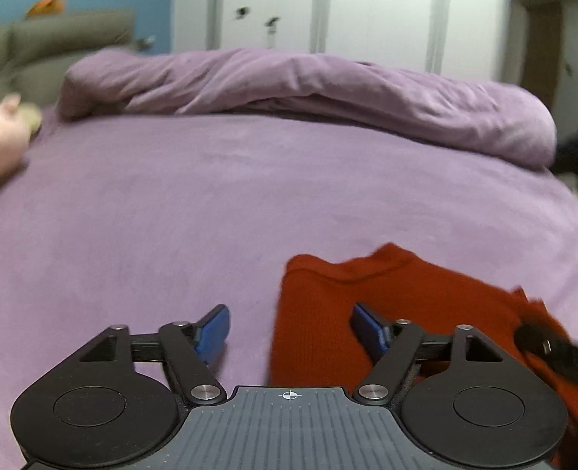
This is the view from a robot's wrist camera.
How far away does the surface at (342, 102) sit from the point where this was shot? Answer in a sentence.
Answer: I'd say 23.7 inches.
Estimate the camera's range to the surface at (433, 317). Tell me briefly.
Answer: About 5.5 inches.
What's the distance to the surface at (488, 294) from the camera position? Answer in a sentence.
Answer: The camera is 6.1 inches from the surface at (488, 294).
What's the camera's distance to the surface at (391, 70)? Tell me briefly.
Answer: 22.9 inches from the camera.
